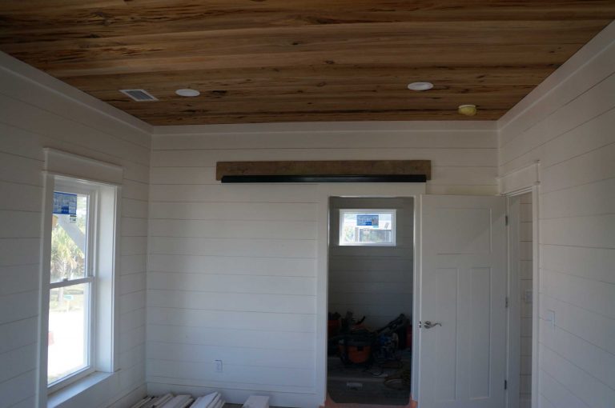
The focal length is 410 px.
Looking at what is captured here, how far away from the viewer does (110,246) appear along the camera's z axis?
364 centimetres

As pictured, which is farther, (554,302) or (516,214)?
(516,214)

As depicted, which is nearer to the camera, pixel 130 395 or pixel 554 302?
pixel 554 302

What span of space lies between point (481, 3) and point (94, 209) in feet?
10.9

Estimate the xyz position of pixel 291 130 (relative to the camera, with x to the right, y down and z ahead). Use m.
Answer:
(-0.16, -0.74, 4.12)

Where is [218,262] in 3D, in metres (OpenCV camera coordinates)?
(-0.90, 0.59, 4.16)

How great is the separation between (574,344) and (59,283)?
357 centimetres

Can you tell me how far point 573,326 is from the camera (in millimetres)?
2443

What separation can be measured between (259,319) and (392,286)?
9.37 ft

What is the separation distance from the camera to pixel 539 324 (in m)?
2.90

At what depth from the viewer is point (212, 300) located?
13.6ft

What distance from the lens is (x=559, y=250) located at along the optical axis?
2.62 m

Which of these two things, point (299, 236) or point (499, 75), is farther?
point (299, 236)

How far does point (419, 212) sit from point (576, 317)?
1614 millimetres

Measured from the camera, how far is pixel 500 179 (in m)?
3.83

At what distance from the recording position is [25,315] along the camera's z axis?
2.68 metres

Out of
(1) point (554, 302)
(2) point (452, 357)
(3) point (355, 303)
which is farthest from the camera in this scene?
(3) point (355, 303)

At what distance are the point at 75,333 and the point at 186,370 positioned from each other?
1.19m

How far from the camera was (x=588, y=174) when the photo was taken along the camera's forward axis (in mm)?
2281

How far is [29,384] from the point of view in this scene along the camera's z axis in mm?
2707

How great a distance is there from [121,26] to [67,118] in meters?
1.29

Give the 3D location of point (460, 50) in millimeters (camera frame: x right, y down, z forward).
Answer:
(900, -904, 2424)

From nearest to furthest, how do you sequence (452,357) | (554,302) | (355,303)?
(554,302) → (452,357) → (355,303)
